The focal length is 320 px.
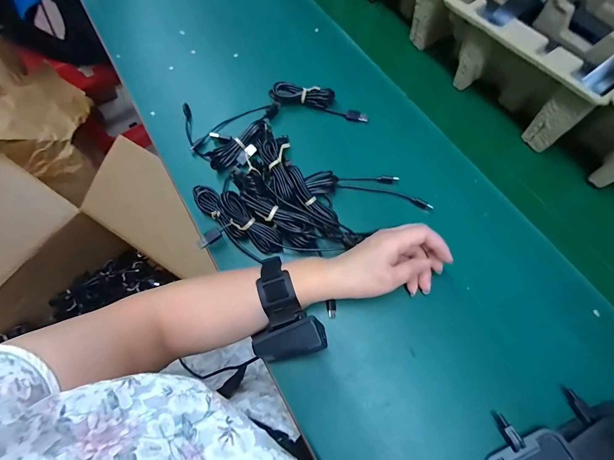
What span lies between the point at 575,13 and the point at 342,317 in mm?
456

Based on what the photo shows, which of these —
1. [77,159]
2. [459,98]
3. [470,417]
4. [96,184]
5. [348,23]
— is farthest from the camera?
[77,159]

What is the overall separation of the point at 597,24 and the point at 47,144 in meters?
1.000

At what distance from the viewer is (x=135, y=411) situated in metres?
0.210

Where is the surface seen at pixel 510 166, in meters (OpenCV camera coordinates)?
(0.295, -0.092, 0.466)

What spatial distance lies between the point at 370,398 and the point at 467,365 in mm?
106

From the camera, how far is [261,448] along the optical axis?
22.1 centimetres

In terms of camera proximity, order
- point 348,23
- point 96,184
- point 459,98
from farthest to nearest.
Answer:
1. point 96,184
2. point 348,23
3. point 459,98

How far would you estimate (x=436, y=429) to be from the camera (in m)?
0.314

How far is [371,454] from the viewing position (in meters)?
0.308

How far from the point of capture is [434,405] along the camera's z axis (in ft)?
1.058

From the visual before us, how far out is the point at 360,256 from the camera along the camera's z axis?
0.318 m

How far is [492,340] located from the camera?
13.52 inches

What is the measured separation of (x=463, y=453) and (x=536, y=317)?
16.3 centimetres

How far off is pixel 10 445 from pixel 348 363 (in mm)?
268

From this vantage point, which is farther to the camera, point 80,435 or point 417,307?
point 417,307

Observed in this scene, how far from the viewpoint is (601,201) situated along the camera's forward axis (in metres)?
0.402

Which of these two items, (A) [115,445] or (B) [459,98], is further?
(B) [459,98]

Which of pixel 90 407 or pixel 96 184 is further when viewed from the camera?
pixel 96 184

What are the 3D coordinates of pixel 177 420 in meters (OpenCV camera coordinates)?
(-0.085, 0.125, 0.212)

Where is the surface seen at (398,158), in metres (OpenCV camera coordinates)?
(0.122, -0.095, 0.430)

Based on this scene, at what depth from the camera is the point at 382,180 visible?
1.364ft

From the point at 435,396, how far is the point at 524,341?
11.4cm
